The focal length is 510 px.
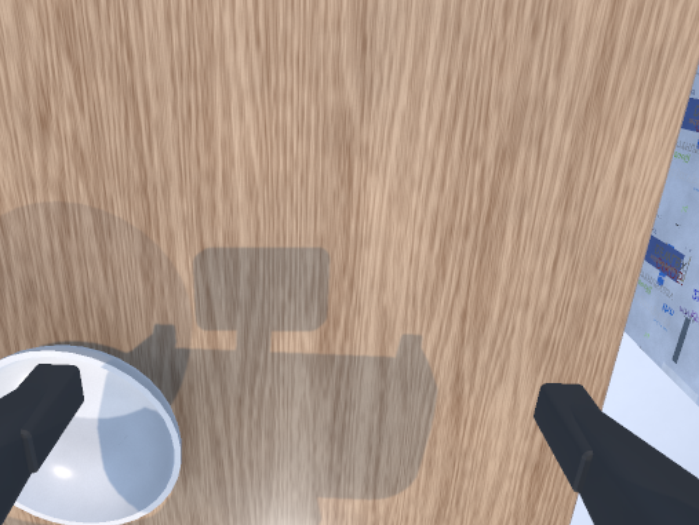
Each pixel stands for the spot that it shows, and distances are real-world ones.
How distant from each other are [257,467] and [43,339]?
0.124m

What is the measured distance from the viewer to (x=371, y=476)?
27.1cm

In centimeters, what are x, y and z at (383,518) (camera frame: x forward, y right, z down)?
(28.3, 1.8, 13.8)

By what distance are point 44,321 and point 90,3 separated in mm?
141

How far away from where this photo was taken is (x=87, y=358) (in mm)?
208

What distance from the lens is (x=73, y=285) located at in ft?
0.735

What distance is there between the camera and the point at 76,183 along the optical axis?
20.5 centimetres

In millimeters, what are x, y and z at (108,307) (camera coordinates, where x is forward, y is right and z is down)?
(229, -111, 21)

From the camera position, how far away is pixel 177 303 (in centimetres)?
22.9

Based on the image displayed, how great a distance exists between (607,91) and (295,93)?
118mm

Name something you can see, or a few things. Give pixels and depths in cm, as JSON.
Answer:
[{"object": "bowl", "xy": [98, 445], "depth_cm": 25.5}]

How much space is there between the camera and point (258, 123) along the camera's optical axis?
0.198 m

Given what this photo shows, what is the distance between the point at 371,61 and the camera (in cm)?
19.0

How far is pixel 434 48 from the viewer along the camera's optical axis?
18.8 cm
